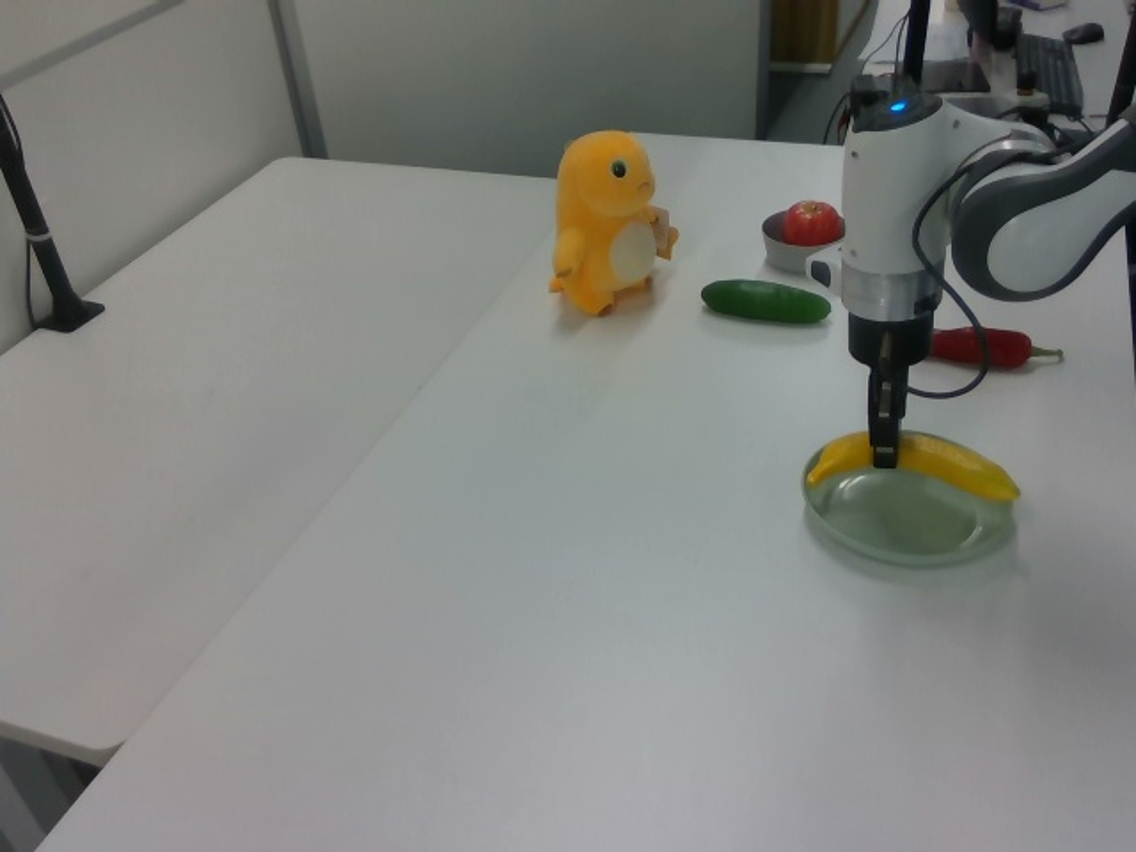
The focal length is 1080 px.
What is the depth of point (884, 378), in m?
0.990
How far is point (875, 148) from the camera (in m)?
0.865
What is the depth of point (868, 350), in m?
0.982
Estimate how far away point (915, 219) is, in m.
0.888
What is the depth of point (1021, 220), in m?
0.792
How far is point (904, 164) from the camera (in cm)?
86.2
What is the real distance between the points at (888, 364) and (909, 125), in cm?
22.3
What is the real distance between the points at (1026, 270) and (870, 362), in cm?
20.2
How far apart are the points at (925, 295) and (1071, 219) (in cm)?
16.3
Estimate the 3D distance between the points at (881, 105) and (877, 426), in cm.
28.6
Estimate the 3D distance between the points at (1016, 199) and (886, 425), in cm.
25.9
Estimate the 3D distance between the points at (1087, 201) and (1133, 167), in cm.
3.6
